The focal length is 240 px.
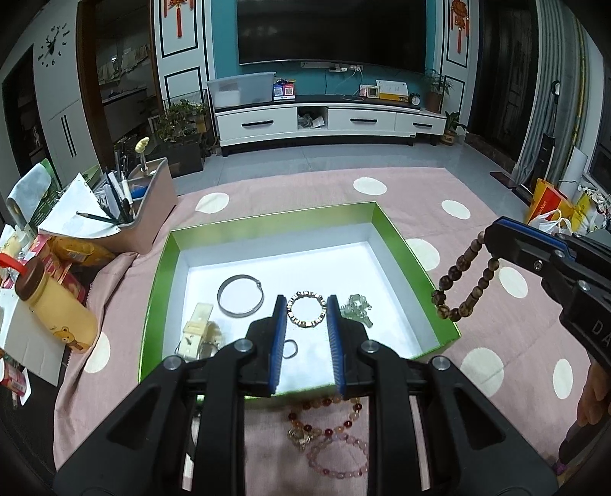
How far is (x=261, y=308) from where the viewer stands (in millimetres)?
266

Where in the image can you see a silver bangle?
(241, 296)

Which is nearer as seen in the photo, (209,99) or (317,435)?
(317,435)

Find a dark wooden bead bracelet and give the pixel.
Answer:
(464, 282)

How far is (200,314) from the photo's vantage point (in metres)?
0.20

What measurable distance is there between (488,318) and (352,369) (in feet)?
0.96

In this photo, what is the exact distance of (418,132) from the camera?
1.79m

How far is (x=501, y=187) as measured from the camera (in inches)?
56.73

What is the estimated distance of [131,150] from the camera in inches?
13.45

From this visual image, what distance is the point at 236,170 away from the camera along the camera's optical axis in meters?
1.51

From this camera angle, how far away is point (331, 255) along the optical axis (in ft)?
1.07

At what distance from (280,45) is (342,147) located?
1.01m

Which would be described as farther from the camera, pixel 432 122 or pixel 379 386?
pixel 432 122

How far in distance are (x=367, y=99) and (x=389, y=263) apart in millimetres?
1895

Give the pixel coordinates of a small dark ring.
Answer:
(290, 349)

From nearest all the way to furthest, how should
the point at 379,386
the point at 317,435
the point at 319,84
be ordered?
the point at 379,386 → the point at 317,435 → the point at 319,84

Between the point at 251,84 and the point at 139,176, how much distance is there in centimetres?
140.5

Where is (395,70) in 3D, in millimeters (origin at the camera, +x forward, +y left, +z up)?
(1612, -827, 1582)

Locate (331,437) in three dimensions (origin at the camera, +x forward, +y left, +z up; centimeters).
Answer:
(15.8, -2.4, -17.8)

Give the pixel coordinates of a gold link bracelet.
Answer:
(306, 309)

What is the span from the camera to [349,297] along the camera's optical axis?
26.7 cm

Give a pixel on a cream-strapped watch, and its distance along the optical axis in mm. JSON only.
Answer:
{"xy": [197, 336], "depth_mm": 178}

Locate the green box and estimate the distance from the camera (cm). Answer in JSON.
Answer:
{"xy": [401, 244], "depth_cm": 24.7}
